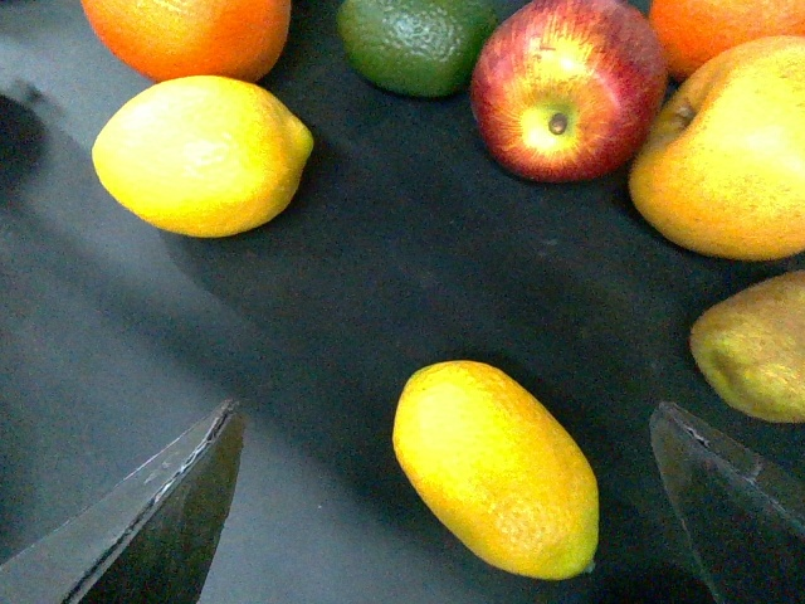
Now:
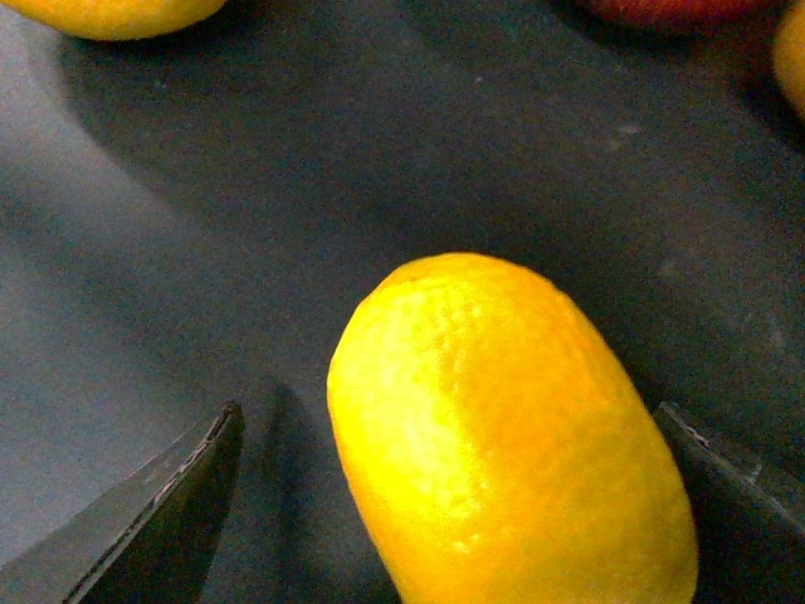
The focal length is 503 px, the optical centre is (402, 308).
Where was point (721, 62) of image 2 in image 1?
[605, 189]
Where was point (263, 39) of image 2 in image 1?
[310, 213]
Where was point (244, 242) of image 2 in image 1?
[322, 350]
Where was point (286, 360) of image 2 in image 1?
[359, 421]
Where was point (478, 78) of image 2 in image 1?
[452, 221]
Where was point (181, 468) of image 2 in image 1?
on the gripper
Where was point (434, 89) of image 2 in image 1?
[424, 233]
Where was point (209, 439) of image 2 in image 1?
on the gripper
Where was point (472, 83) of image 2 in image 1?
[447, 225]
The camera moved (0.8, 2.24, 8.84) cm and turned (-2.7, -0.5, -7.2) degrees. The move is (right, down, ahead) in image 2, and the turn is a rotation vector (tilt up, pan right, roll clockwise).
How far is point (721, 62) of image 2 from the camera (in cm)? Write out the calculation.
Match in image 1: (605, 189)
Lens distortion: small
Without the rotation = (605, 189) rotated by (2.7, 0.5, 7.2) degrees = (627, 190)
Parallax in y = 190 - 62 = 128 px
Pixels from centre = 190 - 308 = -118 px
Depth = (focal length × move down - pixels from centre × move ahead) / parallax = (503 × 2.24 - (-118) × 8.84) / 128 = (1126.72 - (-1043.12)) / 128 = 2169.84 / 128 = 17.0 cm
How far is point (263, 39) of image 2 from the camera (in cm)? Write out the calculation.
Match in image 1: (310, 213)
Lens distortion: small
Without the rotation = (310, 213) rotated by (2.7, 0.5, 7.2) degrees = (328, 178)
Parallax in y = 178 - 39 = 139 px
Pixels from centre = 178 - 308 = -130 px
Depth = (focal length × move down - pixels from centre × move ahead) / parallax = (503 × 2.24 - (-130) × 8.84) / 139 = (1126.72 - (-1149.2)) / 139 = 2275.92 / 139 = 16.4 cm
